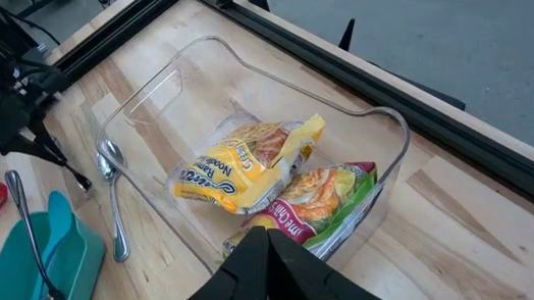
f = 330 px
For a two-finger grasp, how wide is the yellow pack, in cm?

I'd put it at 11.5 cm.

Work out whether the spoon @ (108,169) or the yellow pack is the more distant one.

The farther one is the spoon.

